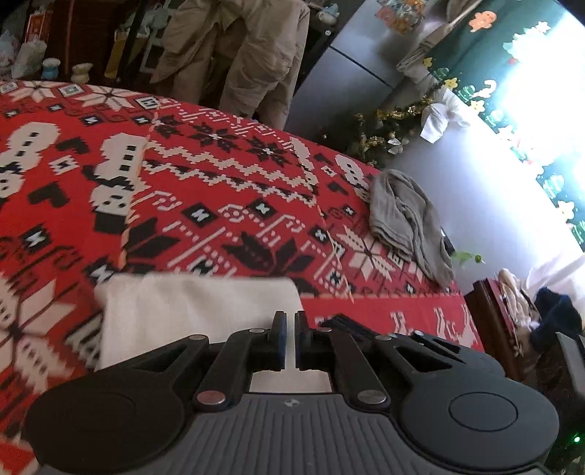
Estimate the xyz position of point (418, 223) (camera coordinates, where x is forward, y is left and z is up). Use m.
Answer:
(0.426, -0.215, 0.054)

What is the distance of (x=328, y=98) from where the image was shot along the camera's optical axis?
4.446ft

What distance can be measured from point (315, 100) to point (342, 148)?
319mm

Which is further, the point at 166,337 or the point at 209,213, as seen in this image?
the point at 209,213

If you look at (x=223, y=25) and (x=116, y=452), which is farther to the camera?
(x=223, y=25)

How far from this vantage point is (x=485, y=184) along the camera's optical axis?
932 millimetres

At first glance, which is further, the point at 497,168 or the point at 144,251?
the point at 497,168

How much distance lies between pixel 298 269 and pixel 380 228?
16.8cm

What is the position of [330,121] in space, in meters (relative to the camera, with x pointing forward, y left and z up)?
(1.487, -0.229, 0.805)

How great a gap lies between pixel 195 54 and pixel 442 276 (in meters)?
1.027

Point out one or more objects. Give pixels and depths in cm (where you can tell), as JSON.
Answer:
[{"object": "white garment", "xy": [190, 311], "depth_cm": 14.1}, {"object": "window", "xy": [540, 91]}]

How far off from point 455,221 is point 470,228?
8.5cm

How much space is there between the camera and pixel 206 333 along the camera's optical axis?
0.139 m

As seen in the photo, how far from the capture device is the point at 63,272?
0.144 m

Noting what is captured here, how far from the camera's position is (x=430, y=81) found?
3.571ft

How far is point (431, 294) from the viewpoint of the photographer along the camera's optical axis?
386 mm

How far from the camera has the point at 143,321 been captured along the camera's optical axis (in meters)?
0.122

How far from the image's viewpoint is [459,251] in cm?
103.4
